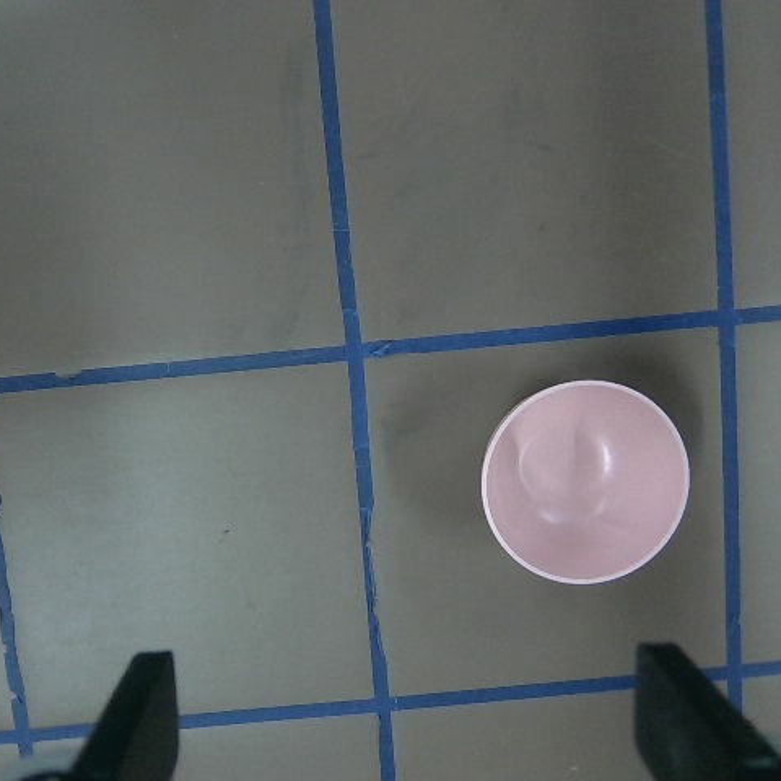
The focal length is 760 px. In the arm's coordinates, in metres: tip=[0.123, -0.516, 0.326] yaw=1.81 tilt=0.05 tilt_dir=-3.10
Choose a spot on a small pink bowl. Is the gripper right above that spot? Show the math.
Small pink bowl: pixel (583, 482)
Spot straight below the gripper: (363, 454)
Error right in the image: about 0.142 m
Error up in the image: about -0.022 m
Image right, in the arm's axes = (cos(yaw), sin(yaw)) = (cos(1.81), sin(1.81)) = (-0.237, 0.972)
Image up, in the arm's axes = (-sin(yaw), cos(yaw)) = (-0.972, -0.237)
Move = error right * image right + error up * image up = 0.142 * (-0.237, 0.972) + (-0.022) * (-0.972, -0.237) = (-0.012, 0.143) m
Goal = tip + move = (0.123, -0.516) + (-0.012, 0.143) = (0.111, -0.373) m
Length of the move = sqrt((-0.012)^2 + 0.143^2) = 0.144 m
Lined up (within 0.02 m)? 0.144 >= 0.02, so no
